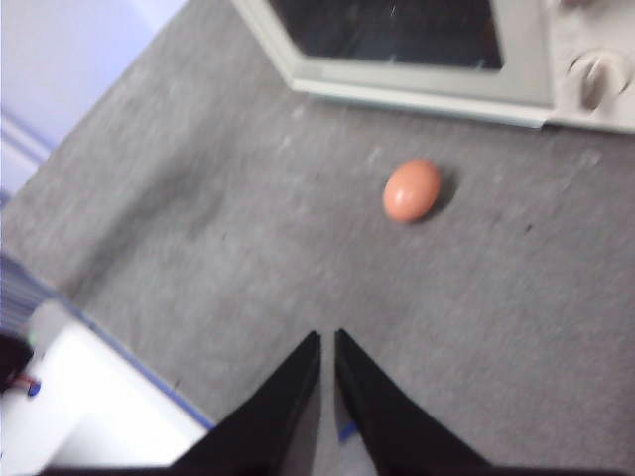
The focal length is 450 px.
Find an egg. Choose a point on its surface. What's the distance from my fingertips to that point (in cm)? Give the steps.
Where the fingertips would meet: at (328, 343), depth ~ 12.3 cm
Egg: at (412, 191), depth ~ 36.4 cm
Ahead = object depth - fingertip depth = 36.4 - 12.3 = 24.1 cm
Right of the fingertips ~ 7.0 cm
Down from the fingertips ~ -6.6 cm
Total distance = sqrt(ahead**2 + right**2 + down**2) = sqrt(24.1**2 + 7.0**2 + (-6.6)**2) = 25.9 cm
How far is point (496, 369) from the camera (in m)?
0.303
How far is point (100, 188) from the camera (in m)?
0.647
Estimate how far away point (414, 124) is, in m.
0.453
